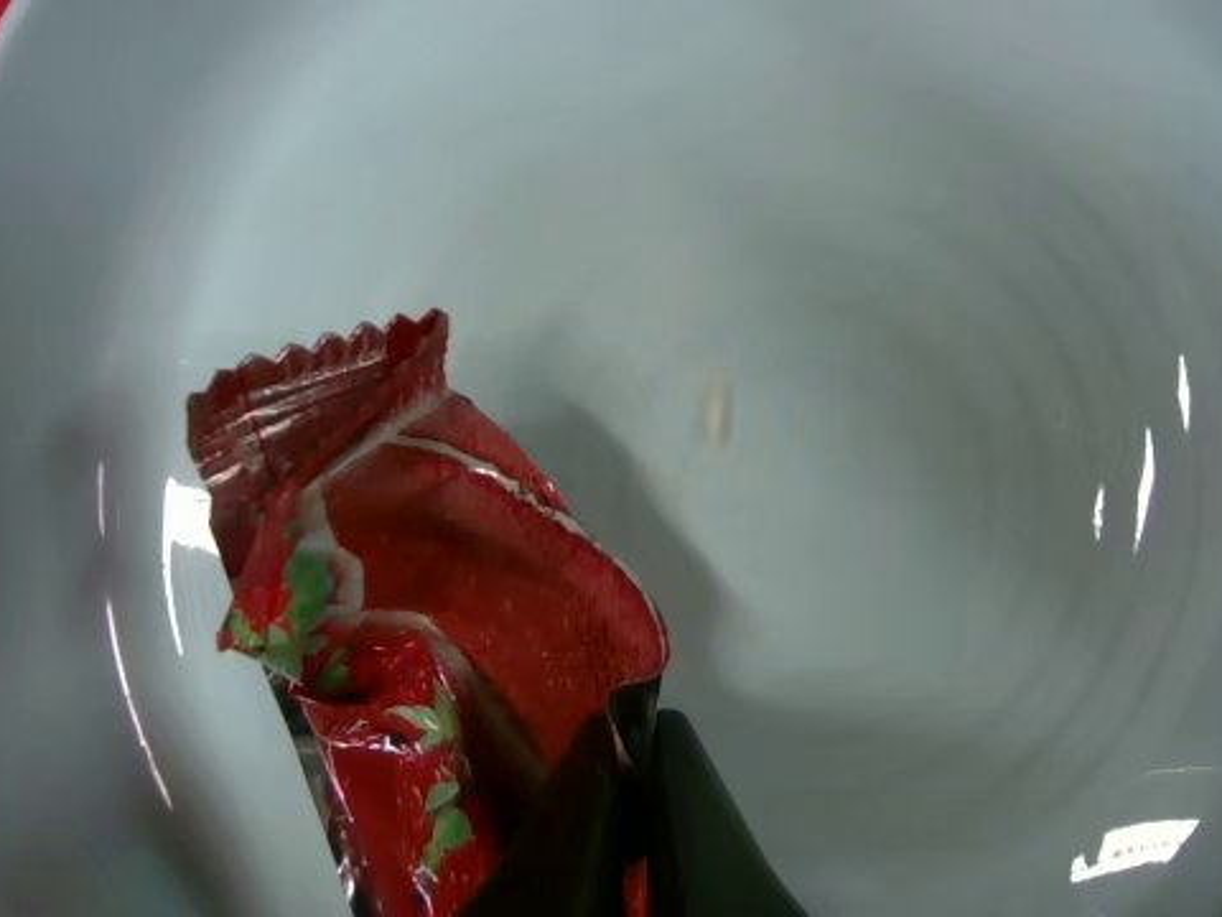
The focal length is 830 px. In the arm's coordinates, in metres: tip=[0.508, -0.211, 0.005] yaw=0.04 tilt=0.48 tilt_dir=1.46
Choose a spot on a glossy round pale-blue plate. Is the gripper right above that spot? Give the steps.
Glossy round pale-blue plate: pixel (976, 383)
Going straight down, the gripper lands at: (630, 733)
Error right in the picture ≈ 0.044 m
Error up in the picture ≈ 0.044 m
Picture right, in the arm's axes = (cos(yaw), sin(yaw)) = (cos(0.04), sin(0.04)) = (0.999, 0.040)
Picture up, in the arm's axes = (-sin(yaw), cos(yaw)) = (-0.040, 0.999)
Move = error right × picture right + error up × picture up = 0.044 × (0.999, 0.040) + 0.044 × (-0.040, 0.999) = (0.042, 0.046) m
New position = tip + move = (0.508, -0.211) + (0.042, 0.046) = (0.550, -0.165) m
Length of the move = √(0.042² + 0.046²) = 0.062 m
Lined up (within 0.02 m)? 0.062 ≥ 0.02, so no
